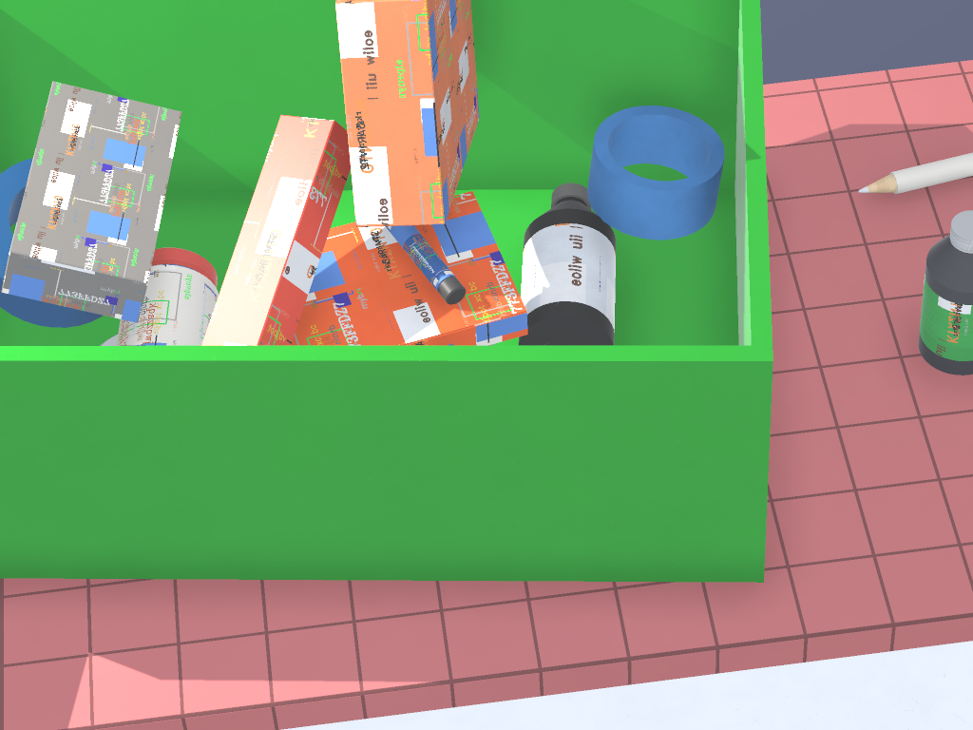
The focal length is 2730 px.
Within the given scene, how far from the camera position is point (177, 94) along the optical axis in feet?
6.82

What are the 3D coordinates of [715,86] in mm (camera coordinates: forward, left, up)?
(2047, -171, 208)

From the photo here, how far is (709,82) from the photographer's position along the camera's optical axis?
2.04 meters

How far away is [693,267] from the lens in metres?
2.07

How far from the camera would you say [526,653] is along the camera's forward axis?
1.83 metres

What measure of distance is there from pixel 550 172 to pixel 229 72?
0.854 feet

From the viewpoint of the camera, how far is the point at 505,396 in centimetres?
173.5

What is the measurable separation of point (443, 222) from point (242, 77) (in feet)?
1.03

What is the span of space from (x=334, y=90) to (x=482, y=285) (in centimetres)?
28.1

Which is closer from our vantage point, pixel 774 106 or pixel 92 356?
pixel 92 356

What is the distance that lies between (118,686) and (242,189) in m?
0.48

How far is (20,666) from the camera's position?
184.1 centimetres

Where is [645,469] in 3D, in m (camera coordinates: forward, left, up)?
(1.780, -0.104, -0.068)

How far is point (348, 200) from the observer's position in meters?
2.13

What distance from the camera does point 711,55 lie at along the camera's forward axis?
2025mm

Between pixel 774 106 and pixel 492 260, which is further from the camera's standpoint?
pixel 774 106

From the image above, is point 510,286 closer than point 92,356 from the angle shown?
No
